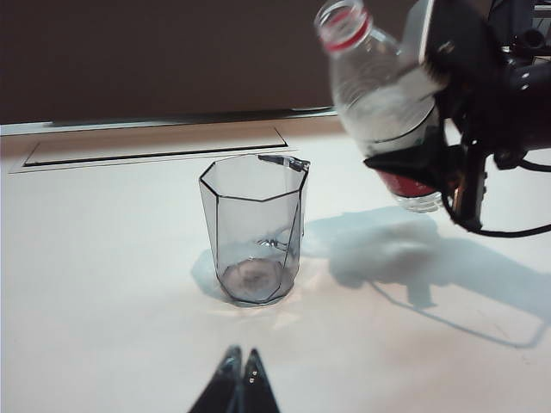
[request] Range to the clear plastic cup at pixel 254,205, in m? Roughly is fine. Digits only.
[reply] 0.27
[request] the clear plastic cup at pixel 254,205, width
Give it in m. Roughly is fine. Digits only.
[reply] 0.07
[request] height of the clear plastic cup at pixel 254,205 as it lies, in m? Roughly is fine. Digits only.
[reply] 0.11
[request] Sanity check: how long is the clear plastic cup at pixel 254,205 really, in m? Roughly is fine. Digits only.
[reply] 0.12
